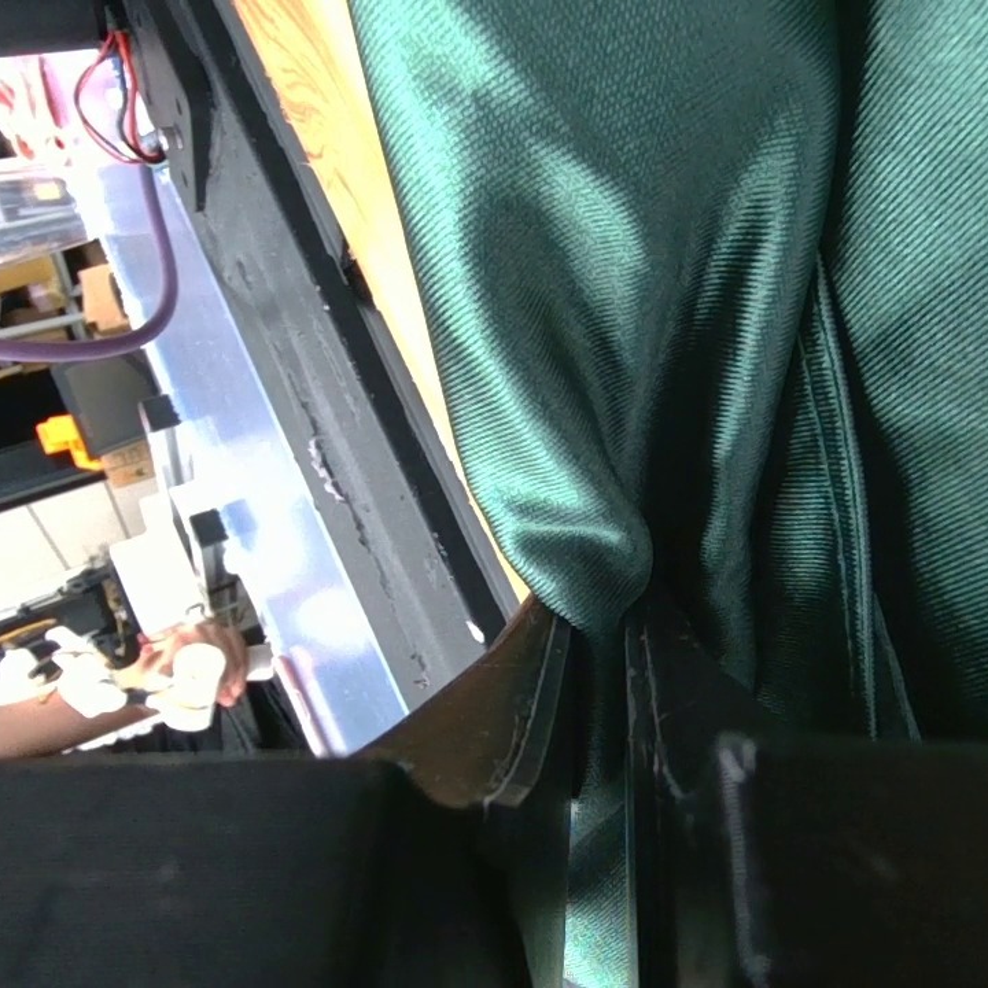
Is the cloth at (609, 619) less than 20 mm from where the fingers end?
no

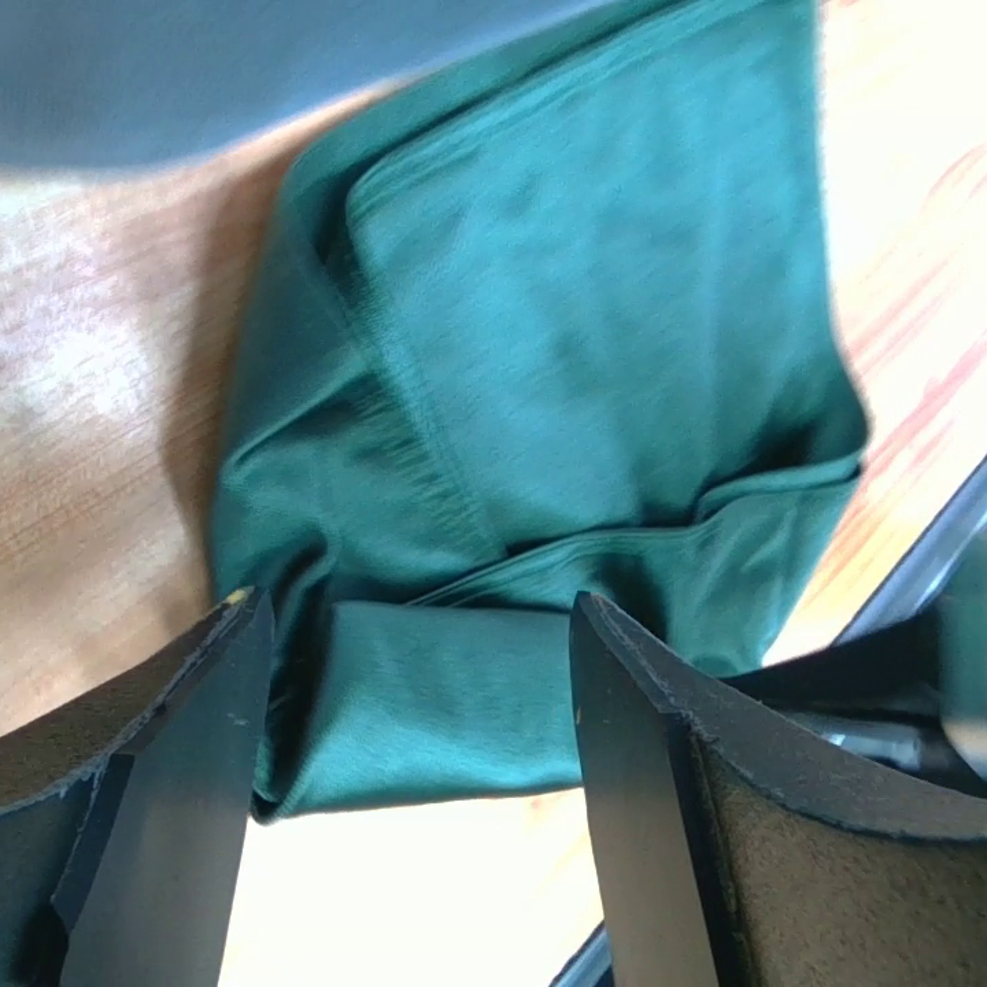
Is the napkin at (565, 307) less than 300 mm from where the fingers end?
yes

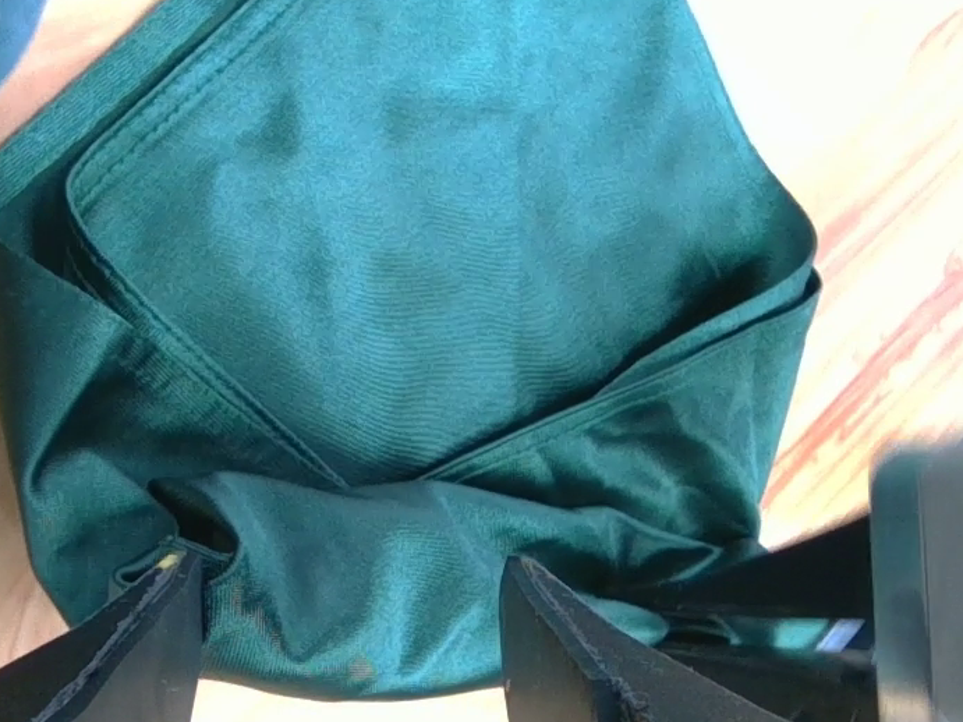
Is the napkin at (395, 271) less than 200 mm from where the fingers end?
yes

